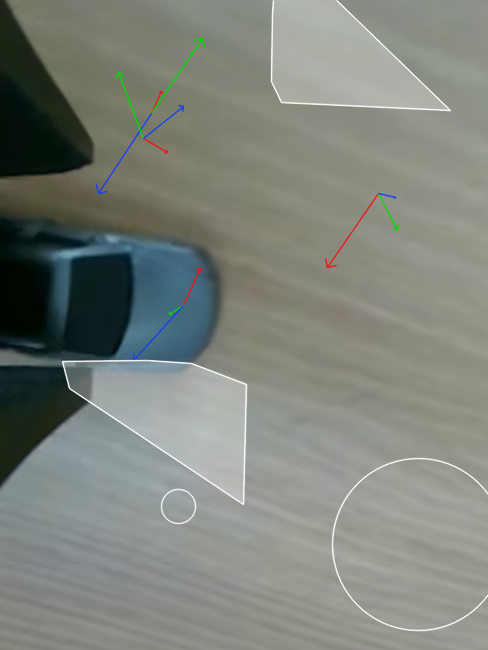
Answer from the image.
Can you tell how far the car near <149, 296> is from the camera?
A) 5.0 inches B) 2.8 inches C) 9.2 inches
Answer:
A) 5.0 inches
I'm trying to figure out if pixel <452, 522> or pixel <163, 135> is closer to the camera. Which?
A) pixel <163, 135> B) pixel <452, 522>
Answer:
A) pixel <163, 135>
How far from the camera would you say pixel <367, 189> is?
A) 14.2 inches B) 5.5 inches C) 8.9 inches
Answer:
B) 5.5 inches
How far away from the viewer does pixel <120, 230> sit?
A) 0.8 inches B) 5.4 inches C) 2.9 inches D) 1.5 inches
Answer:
B) 5.4 inches
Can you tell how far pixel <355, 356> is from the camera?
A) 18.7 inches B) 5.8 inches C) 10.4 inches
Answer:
B) 5.8 inches
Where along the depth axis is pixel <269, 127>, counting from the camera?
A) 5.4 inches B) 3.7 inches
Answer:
A) 5.4 inches
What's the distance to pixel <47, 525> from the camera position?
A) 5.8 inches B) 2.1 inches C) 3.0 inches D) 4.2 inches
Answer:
A) 5.8 inches
